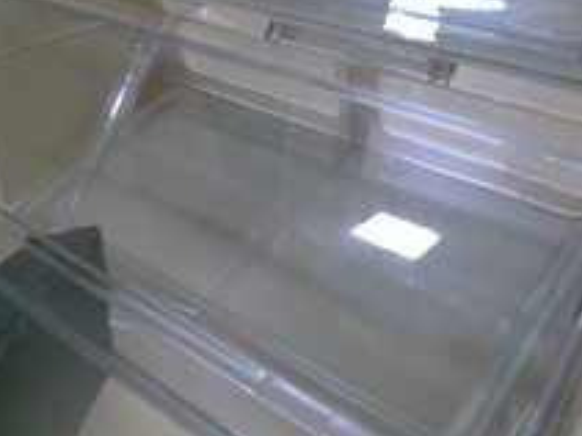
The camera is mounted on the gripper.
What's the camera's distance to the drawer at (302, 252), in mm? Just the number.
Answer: 250
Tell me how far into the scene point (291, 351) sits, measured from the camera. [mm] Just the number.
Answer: 221
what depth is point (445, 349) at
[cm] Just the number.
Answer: 21.0
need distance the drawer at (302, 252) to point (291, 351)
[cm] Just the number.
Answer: 4.6
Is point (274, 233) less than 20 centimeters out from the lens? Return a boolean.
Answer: false
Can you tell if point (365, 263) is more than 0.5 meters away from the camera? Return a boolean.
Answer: false
